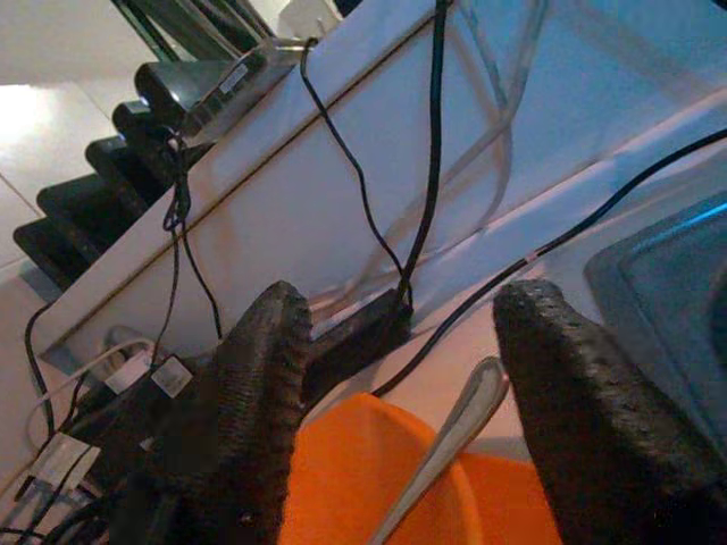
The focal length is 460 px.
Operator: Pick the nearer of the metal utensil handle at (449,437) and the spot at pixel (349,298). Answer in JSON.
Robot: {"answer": "metal utensil handle at (449,437)"}
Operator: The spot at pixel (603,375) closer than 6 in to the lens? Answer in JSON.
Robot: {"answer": true}
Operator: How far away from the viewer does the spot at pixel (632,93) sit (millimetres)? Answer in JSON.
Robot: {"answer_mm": 318}
